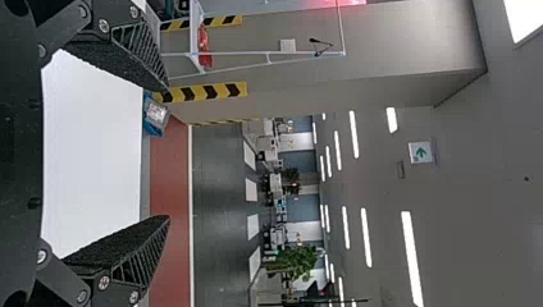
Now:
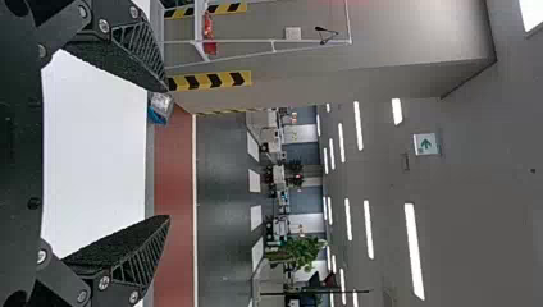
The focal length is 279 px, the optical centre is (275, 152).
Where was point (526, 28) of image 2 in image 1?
[515, 39]
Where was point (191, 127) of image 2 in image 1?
[187, 137]
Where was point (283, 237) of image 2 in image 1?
[281, 246]
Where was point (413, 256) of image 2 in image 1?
[410, 264]
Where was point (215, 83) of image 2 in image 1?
[211, 95]
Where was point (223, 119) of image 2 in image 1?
[219, 129]
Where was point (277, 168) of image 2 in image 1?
[273, 176]
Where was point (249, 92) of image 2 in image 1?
[244, 103]
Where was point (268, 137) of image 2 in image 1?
[264, 146]
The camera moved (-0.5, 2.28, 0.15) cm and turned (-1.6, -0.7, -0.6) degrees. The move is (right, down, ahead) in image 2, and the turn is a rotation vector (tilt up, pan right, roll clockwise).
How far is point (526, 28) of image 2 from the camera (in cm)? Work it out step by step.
In image 1: (515, 39)
Lens distortion: small
Without the rotation = (515, 39) rotated by (1.6, 0.7, 0.6) degrees = (525, 31)
Shift in y = 31 - 28 = 3 px, too small to triangulate
Depth: about 180.4 cm
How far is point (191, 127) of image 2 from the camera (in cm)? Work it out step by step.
In image 1: (187, 137)
Lens distortion: small
Without the rotation = (187, 137) rotated by (1.6, 0.7, 0.6) degrees = (191, 128)
Shift in y = 128 - 127 = 1 px, too small to triangulate
Depth: about 321.8 cm
